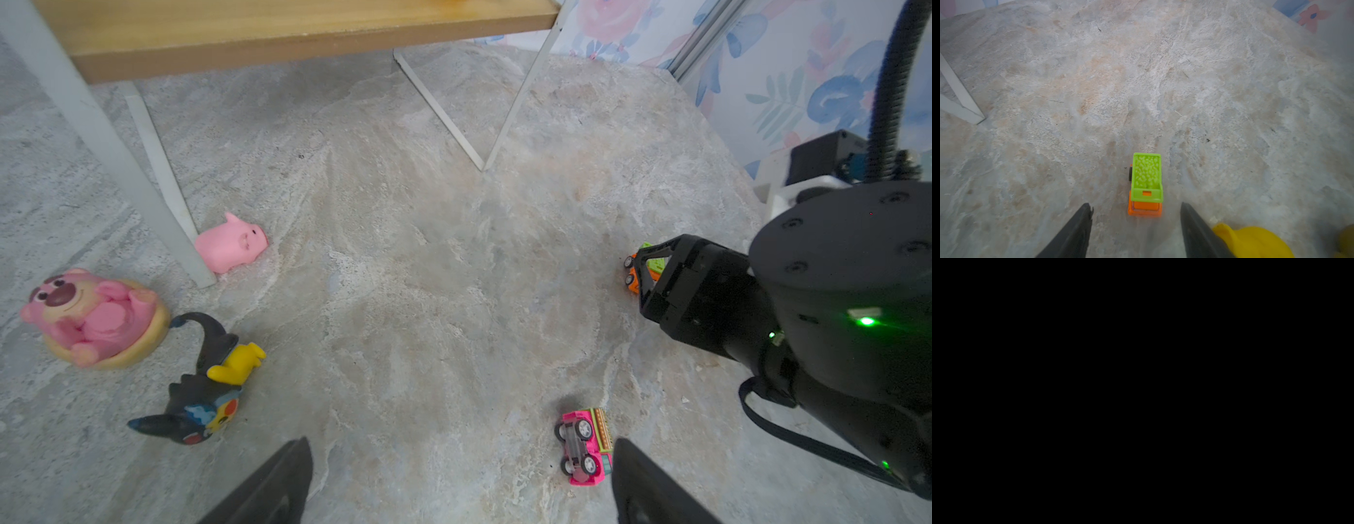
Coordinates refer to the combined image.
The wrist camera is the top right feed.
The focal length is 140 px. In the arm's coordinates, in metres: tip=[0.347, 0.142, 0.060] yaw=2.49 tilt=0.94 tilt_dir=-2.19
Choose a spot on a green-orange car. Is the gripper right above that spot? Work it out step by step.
Green-orange car: pixel (1146, 176)
Going straight down, the gripper lands at: (1135, 210)
Error right in the picture ≈ 0.009 m
Error up in the picture ≈ 0.023 m
Picture right, in the arm's axes = (cos(yaw), sin(yaw)) = (cos(2.49), sin(2.49)) = (-0.795, 0.606)
Picture up, in the arm's axes = (-sin(yaw), cos(yaw)) = (-0.606, -0.795)
Move = error right × picture right + error up × picture up = 0.009 × (-0.795, 0.606) + 0.023 × (-0.606, -0.795) = (-0.021, -0.013) m
New position = tip + move = (0.347, 0.142) + (-0.021, -0.013) = (0.326, 0.129) m
Distance to move = √((-0.021)² + (-0.013)²) = 0.025 m
Lined up (within 0.02 m)? 0.025 ≥ 0.02, so no
